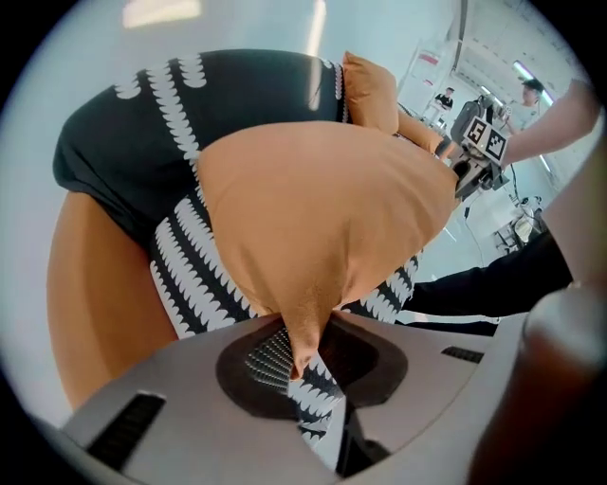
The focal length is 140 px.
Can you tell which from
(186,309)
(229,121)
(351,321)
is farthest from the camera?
(229,121)

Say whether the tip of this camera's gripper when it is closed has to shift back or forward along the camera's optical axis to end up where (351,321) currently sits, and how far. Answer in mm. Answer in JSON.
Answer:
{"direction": "back", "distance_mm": 35}

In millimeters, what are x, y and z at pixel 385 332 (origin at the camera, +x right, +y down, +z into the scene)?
(40, 43, 57)

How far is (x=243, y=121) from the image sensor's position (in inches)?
11.05

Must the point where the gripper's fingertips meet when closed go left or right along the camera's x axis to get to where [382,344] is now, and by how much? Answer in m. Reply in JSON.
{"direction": "right", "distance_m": 0.027}

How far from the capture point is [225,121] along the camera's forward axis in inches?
10.00

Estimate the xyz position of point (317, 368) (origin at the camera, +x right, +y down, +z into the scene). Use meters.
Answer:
(0.020, 0.180, 0.166)

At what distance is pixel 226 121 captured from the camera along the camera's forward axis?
0.255 m

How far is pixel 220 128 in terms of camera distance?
0.840 feet

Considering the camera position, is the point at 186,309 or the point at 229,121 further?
the point at 229,121

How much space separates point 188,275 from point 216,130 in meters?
0.325

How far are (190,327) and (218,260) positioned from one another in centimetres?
12.1

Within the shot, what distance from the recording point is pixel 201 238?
239mm

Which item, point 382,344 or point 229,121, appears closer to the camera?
point 382,344

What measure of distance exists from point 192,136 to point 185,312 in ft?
1.159

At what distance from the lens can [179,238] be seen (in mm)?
239

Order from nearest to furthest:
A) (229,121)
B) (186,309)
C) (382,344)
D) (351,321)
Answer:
(382,344) → (351,321) → (186,309) → (229,121)

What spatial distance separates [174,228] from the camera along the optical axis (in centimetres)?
24.8

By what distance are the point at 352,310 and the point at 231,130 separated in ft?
1.539

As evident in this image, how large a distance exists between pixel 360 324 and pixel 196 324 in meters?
0.240

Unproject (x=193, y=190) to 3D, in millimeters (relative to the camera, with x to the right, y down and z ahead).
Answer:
(-270, -130, 291)

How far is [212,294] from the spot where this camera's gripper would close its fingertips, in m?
0.177

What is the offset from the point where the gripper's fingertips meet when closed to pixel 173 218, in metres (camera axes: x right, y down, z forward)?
(-0.307, -0.111, 0.150)

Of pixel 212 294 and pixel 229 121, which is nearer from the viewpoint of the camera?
pixel 212 294

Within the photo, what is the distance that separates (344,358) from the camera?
71mm

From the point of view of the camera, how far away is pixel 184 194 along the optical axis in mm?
278

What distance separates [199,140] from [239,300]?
0.350 meters
